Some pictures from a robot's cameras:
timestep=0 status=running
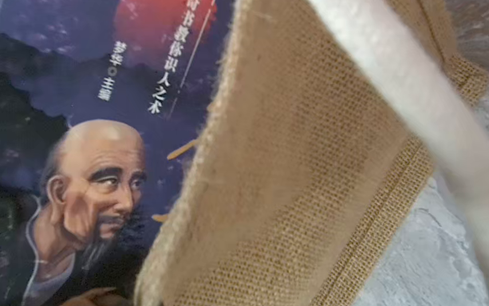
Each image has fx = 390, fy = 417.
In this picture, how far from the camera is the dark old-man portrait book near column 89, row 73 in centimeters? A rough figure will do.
12 cm

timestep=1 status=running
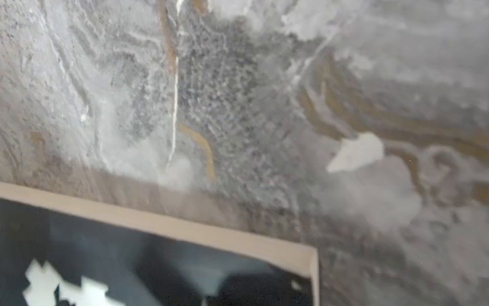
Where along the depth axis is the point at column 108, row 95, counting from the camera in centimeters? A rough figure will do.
13 cm

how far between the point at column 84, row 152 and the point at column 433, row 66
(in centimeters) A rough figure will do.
11 cm

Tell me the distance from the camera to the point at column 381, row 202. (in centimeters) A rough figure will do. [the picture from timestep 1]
10 cm

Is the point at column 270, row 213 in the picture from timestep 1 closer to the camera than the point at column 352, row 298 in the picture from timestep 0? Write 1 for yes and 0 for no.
1

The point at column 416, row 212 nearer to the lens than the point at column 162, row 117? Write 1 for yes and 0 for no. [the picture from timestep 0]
0

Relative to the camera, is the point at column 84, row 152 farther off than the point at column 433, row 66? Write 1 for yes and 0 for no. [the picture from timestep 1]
1

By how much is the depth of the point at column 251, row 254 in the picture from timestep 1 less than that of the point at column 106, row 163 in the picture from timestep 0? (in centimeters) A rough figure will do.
4 cm

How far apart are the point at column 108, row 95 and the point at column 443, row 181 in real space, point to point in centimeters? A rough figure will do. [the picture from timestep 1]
9 cm

